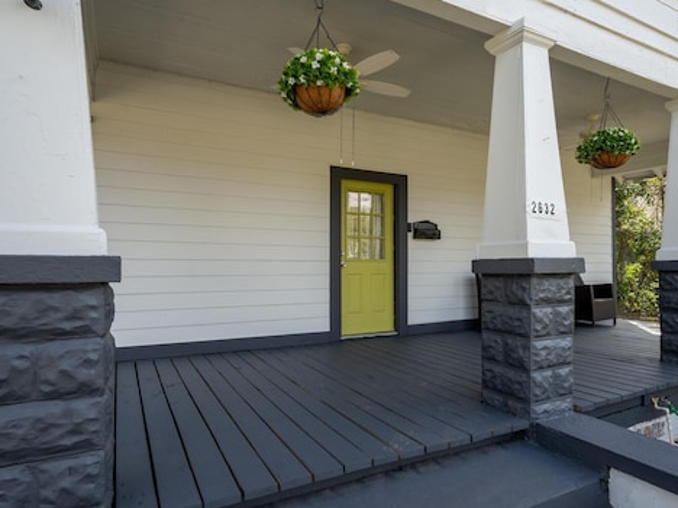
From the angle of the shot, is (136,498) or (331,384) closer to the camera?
(136,498)

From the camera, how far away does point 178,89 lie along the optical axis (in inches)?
157

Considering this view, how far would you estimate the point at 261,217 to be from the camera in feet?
14.1

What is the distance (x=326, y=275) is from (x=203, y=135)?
6.08 feet

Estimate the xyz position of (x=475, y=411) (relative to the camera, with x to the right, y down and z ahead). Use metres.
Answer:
(0.82, 0.94, 2.47)

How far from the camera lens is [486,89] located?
13.7 feet

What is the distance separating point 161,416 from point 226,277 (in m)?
1.80

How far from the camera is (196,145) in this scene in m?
4.03

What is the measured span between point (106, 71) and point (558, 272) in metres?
3.88

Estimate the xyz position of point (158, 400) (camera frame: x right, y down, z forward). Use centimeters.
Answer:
(-114, 93, 277)

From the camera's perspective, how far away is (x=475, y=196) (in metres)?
5.58

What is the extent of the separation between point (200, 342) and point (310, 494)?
2.55 metres

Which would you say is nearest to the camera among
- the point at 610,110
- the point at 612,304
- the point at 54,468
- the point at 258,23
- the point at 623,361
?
the point at 54,468

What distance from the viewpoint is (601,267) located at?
22.1 ft

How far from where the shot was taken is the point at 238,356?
156 inches

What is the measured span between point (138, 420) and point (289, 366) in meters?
1.34

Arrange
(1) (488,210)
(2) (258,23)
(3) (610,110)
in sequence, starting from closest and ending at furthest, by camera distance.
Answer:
(1) (488,210), (2) (258,23), (3) (610,110)

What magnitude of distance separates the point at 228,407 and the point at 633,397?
2698 millimetres

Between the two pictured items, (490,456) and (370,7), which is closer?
(490,456)

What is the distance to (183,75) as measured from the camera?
3.99 meters

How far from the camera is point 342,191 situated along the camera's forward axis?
4.78m

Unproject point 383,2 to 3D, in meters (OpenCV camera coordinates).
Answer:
(0.30, -1.66, 2.77)

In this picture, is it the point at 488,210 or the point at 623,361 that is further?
the point at 623,361
